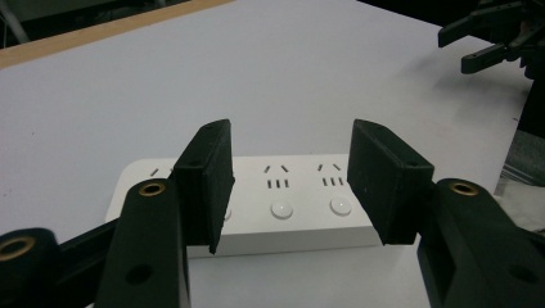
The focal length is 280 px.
So how far away from us is the strip at (x=283, y=198) in this picture? (Unit: inches)
Answer: 7.9in
Say whether the point at (x=333, y=234) is located less than 20in from the camera that shot this.
Answer: yep
From the camera, how far is the point at (x=444, y=41)? (Unit: inches)
Answer: 14.1in
Which sits in front relative to the camera, the point at (x=41, y=209) or the point at (x=445, y=161)?
Answer: the point at (x=41, y=209)
How far away from the viewer does the point at (x=432, y=68) sit? (Unit: inches)
Answer: 16.4in
